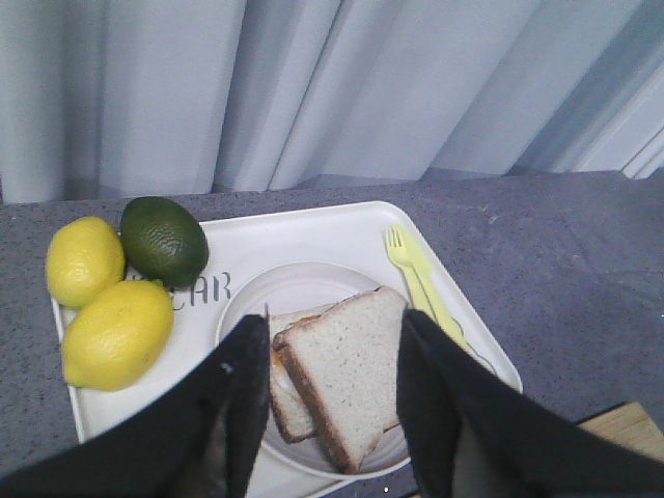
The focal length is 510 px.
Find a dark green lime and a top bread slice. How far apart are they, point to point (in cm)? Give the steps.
Dark green lime: at (164, 240), depth ≈ 40.7 cm
Top bread slice: at (353, 369), depth ≈ 39.3 cm
Difference in the image plane ≈ 18.0 cm
Depth difference = 40.7 − 39.3 = 1.4 cm
Total distance = √(difference in the image plane² + depth difference²) = √(18.0² + 1.4²) = 18.1 cm
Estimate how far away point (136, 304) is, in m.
0.362
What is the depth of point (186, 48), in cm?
40.4
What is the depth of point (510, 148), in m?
0.739
